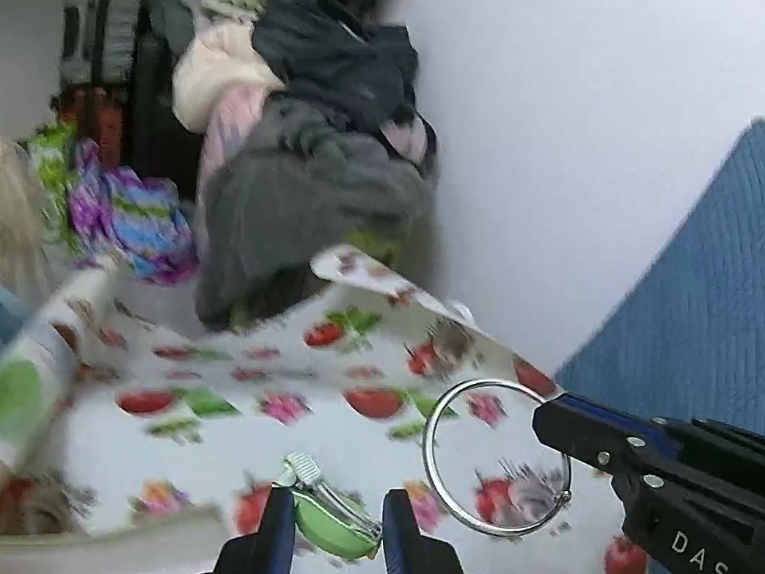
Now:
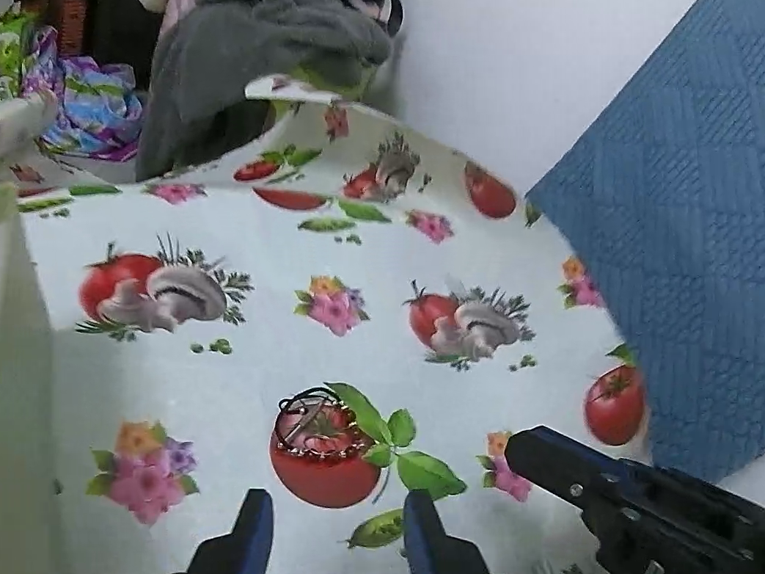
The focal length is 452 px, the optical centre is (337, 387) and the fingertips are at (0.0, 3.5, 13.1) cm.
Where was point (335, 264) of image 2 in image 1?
[419, 468]
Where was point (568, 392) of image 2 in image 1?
[594, 550]
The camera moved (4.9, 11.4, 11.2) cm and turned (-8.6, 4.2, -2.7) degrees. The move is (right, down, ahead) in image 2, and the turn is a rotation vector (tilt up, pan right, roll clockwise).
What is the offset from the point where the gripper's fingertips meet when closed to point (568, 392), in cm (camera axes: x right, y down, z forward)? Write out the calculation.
In image 1: (594, 550)
Lens distortion: too large to triangulate
Depth by eye ≈ 32.5 cm
Right of the camera ≈ 18.3 cm
Down from the camera ≈ 0.4 cm
Offset = (right, down, depth) - fingertips = (18.3, 0.4, 32.5) - (0.0, 3.5, 13.1) = (18.3, -3.1, 19.4) cm
If I closed now, would that point be between the fingertips? no
